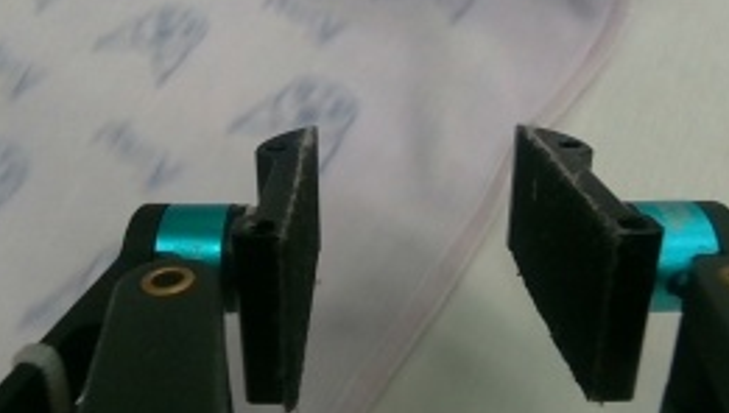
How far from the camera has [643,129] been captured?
14.5 centimetres

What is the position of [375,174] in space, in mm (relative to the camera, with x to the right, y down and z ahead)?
(2, -8, 140)

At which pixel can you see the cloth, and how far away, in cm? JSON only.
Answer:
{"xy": [43, 29], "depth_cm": 17.2}

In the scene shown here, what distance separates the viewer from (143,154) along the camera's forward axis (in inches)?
5.74

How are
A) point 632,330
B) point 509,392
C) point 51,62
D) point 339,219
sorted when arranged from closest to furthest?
point 632,330
point 509,392
point 339,219
point 51,62

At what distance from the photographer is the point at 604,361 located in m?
0.076

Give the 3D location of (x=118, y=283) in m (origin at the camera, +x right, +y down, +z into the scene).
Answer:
(-0.027, 0.008, 0.068)

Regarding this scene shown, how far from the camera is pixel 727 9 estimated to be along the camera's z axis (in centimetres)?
16.6

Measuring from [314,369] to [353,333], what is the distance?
0.010 metres

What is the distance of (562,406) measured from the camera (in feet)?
0.368

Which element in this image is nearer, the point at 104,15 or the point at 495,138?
the point at 495,138

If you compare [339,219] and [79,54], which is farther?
[79,54]

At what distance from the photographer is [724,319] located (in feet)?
0.205

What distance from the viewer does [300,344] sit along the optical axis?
82 mm

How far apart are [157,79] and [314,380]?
0.300 ft

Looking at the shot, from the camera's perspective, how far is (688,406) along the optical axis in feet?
0.230

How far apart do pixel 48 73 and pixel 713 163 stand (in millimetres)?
170

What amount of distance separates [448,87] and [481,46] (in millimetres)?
18
